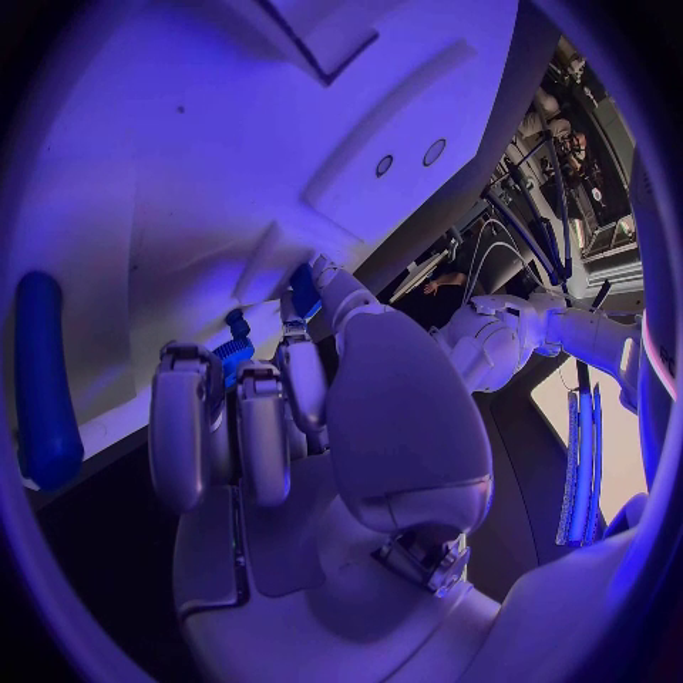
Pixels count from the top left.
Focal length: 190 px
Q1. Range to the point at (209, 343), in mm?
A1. 135 mm

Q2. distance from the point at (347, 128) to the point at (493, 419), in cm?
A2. 265.8 cm

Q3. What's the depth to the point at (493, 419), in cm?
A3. 177.1 cm

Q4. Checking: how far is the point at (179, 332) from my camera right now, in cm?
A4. 9.6 cm

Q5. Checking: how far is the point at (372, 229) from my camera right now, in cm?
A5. 15.6 cm

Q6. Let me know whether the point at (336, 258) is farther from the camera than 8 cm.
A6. yes

